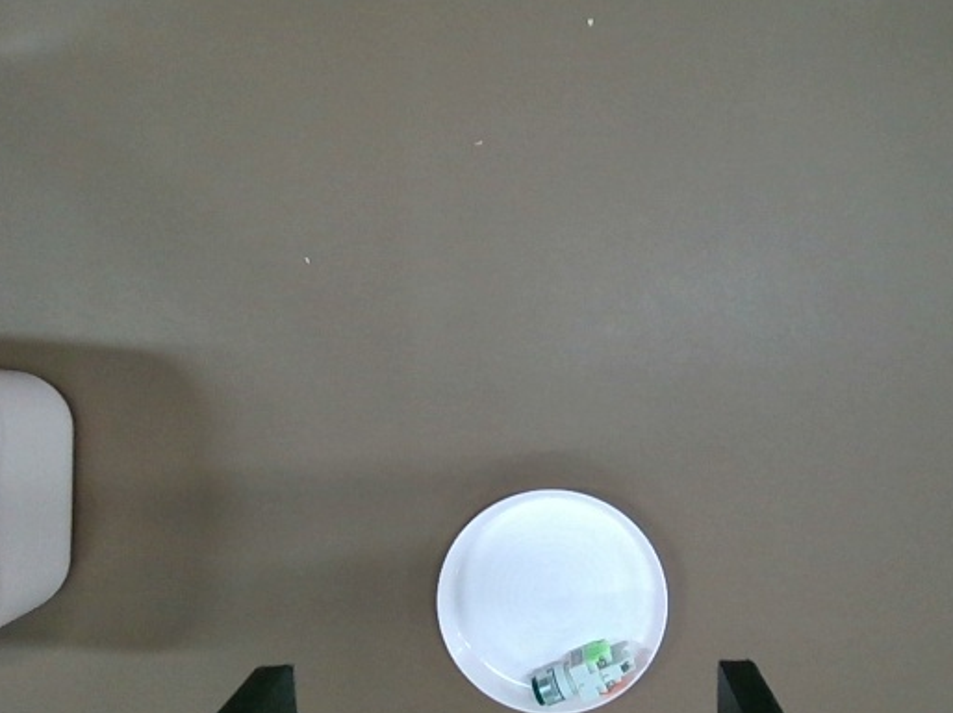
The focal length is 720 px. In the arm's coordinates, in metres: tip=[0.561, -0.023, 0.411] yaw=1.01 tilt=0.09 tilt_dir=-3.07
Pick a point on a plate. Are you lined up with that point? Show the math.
Plate: pixel (547, 575)
Spot straight below the gripper: (563, 465)
Gap right in the image ≈ -0.014 m
Gap up in the image ≈ -0.089 m
Image right, in the arm's axes = (cos(yaw), sin(yaw)) = (cos(1.01), sin(1.01)) = (0.532, 0.847)
Image up, in the arm's axes = (-sin(yaw), cos(yaw)) = (-0.847, 0.532)
Move = gap right · image right + gap up · image up = -0.014 · (0.532, 0.847) + (-0.089) · (-0.847, 0.532) = (0.068, -0.059) m
Goal = tip + move = (0.561, -0.023) + (0.068, -0.059) = (0.629, -0.082) m
Length of the move = √(0.068² + (-0.059)²) = 0.090 m
Lined up (within 0.02 m)? 0.090 ≥ 0.02, so no
